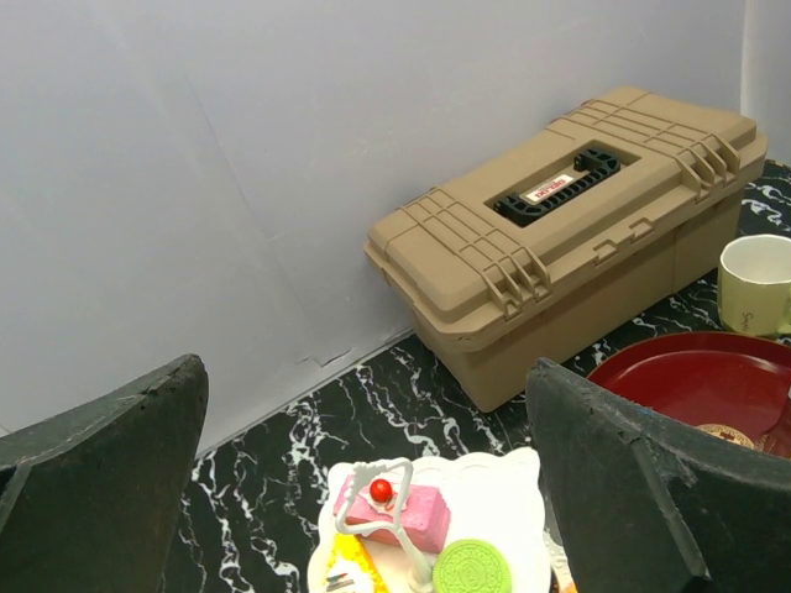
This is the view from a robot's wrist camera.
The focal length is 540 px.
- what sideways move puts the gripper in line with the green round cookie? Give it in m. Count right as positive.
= +0.059
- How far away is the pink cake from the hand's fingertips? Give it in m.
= 0.195
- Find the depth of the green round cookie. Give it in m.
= 0.301
